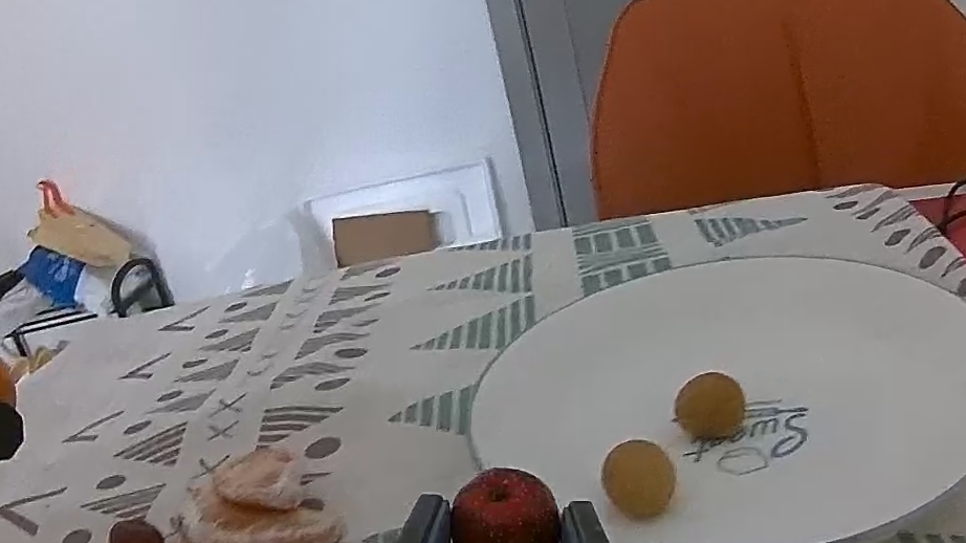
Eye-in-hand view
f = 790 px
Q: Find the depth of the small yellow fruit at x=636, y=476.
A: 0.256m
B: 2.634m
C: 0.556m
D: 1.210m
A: A
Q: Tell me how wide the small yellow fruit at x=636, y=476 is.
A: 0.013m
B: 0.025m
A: B
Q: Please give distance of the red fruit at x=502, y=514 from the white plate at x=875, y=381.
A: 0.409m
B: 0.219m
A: B
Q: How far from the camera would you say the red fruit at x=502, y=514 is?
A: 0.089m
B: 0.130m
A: B
